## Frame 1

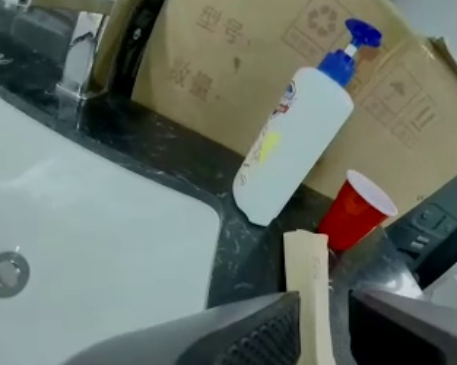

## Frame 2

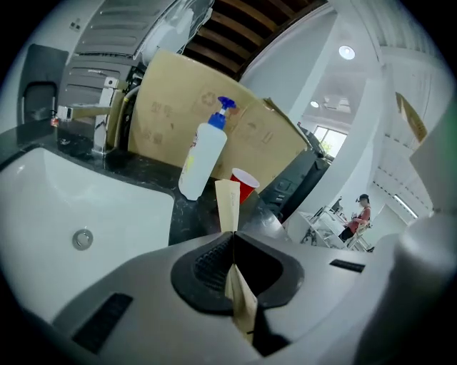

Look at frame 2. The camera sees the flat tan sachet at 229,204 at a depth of 122 millimeters.
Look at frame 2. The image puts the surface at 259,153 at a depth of 314 millimeters.
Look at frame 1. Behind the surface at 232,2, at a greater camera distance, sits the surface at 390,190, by 85 millimeters.
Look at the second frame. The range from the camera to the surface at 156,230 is 130 millimeters.
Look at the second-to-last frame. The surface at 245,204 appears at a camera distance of 213 millimeters.
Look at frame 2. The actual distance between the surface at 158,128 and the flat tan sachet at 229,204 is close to 253 millimeters.
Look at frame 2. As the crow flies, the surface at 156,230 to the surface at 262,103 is 331 millimeters.
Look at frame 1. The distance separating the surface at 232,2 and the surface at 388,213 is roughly 287 millimeters.
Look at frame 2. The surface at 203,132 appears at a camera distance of 170 millimeters.
